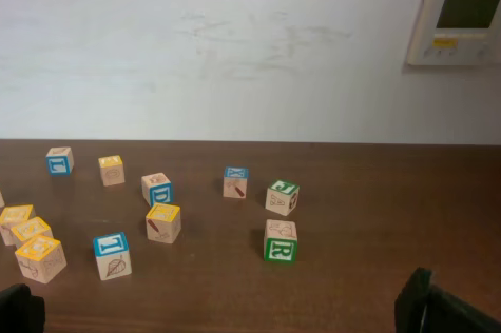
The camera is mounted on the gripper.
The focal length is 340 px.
If the robot clears objects from right to left in the image, which does it pick first, the cube at pixel (164, 217) or the green block at pixel (281, 248)?
Options: the green block | the cube
Answer: the green block
To bring the cube at pixel (164, 217) toward the green block at pixel (281, 248), should the gripper drag it rightward in the image?
Options: no | yes
Answer: yes
